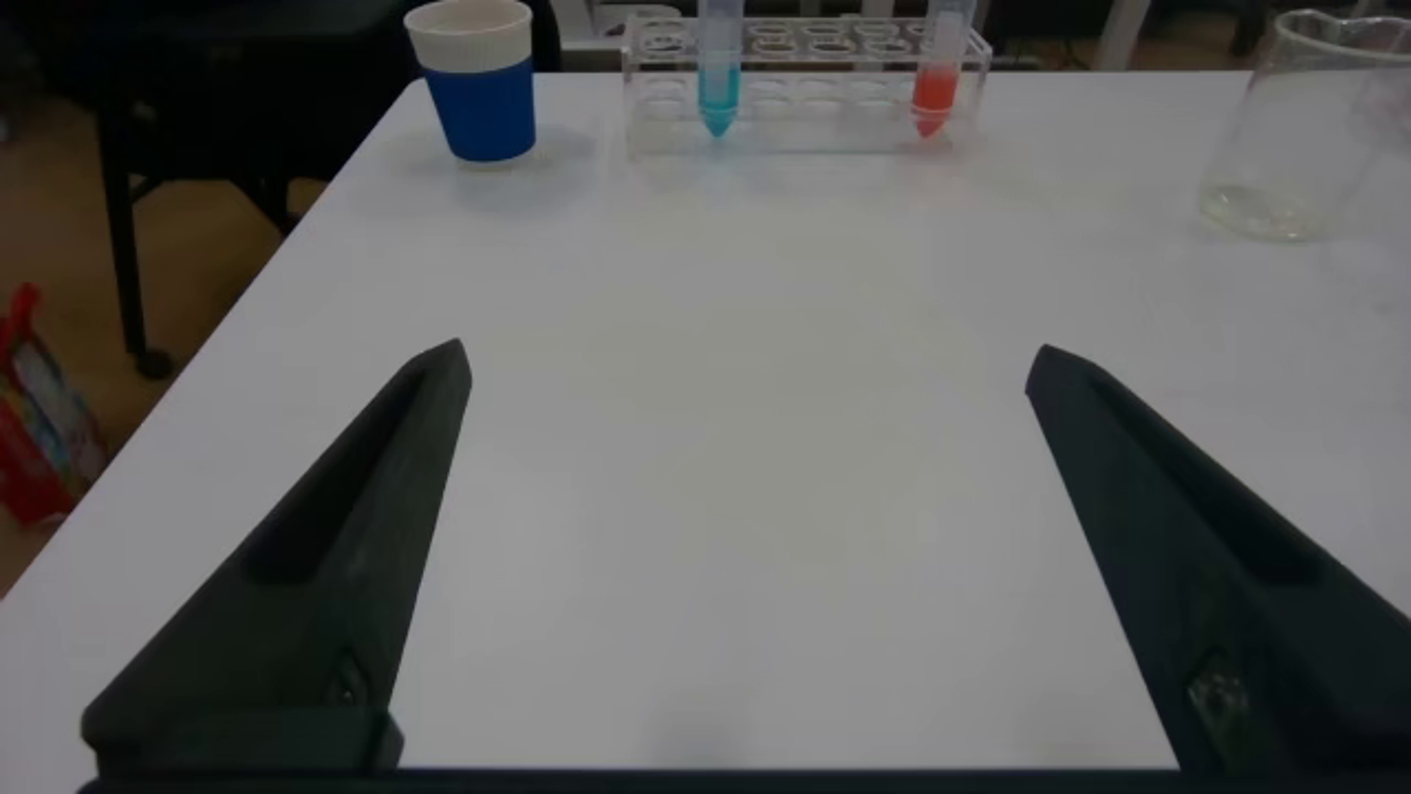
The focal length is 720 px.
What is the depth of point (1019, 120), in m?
0.541
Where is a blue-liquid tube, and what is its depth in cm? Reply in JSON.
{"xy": [722, 89], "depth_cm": 47.0}
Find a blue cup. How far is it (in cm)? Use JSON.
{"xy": [472, 43], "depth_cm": 41.7}
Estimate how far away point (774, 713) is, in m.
0.222
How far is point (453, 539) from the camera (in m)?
0.269
